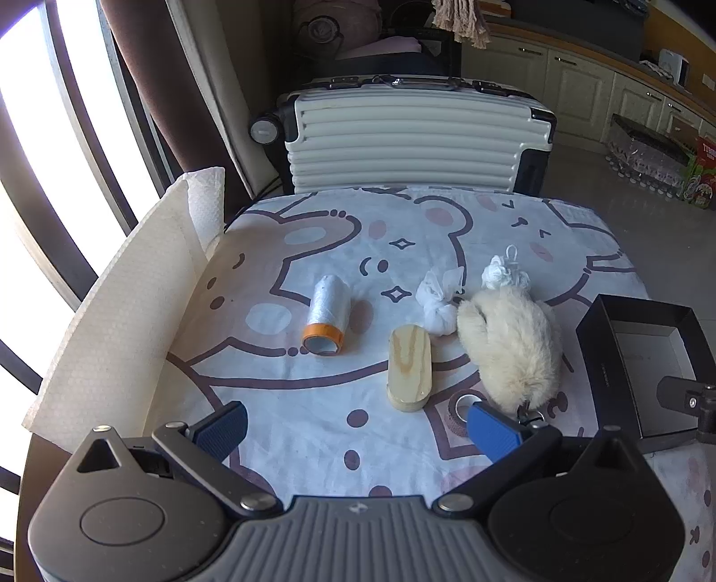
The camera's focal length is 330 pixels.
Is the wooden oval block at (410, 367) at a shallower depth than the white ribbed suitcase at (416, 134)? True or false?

true

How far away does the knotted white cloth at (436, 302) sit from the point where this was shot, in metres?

0.370

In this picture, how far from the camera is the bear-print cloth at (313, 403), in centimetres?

34.1

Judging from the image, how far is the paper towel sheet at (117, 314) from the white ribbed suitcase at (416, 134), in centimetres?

51.2

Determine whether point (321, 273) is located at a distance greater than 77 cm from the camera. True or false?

false

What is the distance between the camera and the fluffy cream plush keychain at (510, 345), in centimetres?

29.0

